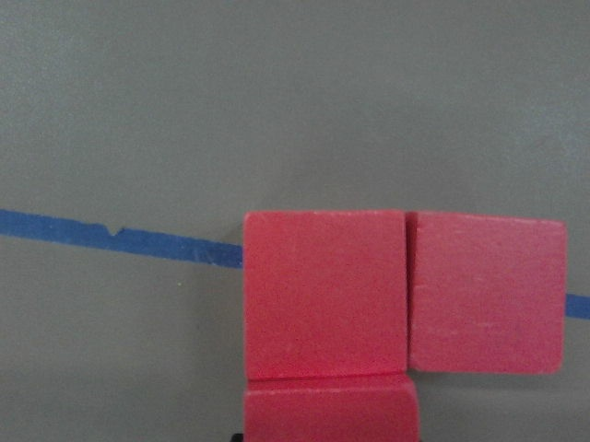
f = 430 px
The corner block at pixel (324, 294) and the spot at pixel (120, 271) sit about 9.0 cm from each other.
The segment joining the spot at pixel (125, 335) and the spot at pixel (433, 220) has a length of 12.8 cm.
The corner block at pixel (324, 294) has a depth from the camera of 13.4 cm.
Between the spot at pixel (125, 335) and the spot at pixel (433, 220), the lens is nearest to the spot at pixel (433, 220).
